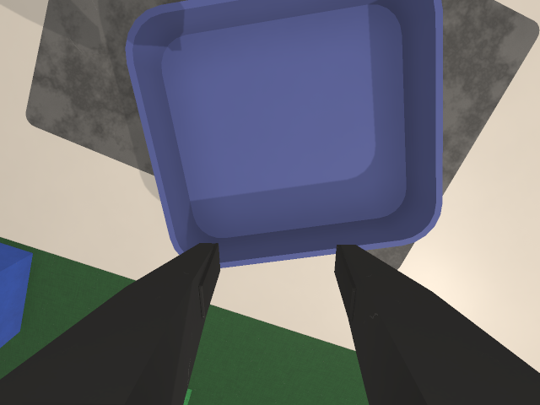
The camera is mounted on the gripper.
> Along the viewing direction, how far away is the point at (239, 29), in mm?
~284 mm.
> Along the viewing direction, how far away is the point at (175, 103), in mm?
~303 mm.
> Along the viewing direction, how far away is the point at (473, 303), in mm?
~360 mm.
